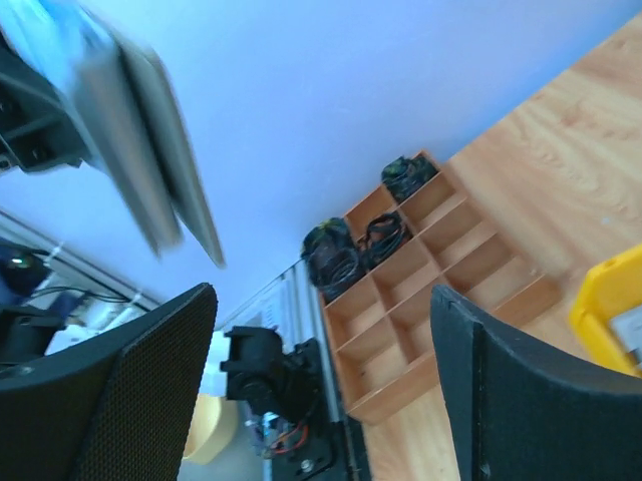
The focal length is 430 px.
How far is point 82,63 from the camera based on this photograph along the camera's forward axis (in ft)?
0.475

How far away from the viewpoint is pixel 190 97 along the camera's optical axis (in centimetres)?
65.2

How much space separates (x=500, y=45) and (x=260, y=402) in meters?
0.615

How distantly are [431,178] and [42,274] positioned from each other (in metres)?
0.682

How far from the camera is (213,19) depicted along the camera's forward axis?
59.5 centimetres

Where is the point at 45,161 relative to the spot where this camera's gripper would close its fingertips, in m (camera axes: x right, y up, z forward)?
(-0.162, 0.065, 0.110)

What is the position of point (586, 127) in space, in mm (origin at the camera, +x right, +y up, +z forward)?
(350, 149, 548)

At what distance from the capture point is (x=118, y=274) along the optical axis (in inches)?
32.21

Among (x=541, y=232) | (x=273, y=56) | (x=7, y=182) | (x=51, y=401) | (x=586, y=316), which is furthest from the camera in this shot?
(x=7, y=182)

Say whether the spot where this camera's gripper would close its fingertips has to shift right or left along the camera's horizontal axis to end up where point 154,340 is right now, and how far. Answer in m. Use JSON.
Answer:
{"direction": "left", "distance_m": 0.039}

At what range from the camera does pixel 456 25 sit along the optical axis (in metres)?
0.624

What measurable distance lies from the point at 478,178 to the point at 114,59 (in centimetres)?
57.7

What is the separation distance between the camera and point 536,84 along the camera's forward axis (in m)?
0.685

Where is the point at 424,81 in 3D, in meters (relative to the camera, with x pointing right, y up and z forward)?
(0.164, 0.249, 0.667)

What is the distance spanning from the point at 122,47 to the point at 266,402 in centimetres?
44.7

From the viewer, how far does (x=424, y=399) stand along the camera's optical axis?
0.479m

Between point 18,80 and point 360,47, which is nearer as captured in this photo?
point 18,80

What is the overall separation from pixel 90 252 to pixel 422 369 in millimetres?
624

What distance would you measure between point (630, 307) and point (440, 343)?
336mm

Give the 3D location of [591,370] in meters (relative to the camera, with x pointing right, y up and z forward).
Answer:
(0.049, -0.023, 0.075)

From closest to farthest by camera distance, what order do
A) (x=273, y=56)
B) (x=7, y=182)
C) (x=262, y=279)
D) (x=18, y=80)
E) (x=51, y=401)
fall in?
(x=51, y=401)
(x=18, y=80)
(x=273, y=56)
(x=7, y=182)
(x=262, y=279)

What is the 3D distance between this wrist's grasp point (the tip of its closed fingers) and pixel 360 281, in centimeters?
45.6

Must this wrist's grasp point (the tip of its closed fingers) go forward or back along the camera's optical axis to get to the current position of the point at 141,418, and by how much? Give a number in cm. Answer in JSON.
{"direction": "back", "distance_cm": 5.4}

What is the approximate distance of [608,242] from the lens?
437 mm

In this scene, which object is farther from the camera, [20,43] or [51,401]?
[20,43]

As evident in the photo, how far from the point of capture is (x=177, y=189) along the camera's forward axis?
0.183 metres

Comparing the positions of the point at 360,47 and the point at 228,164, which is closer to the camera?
the point at 360,47
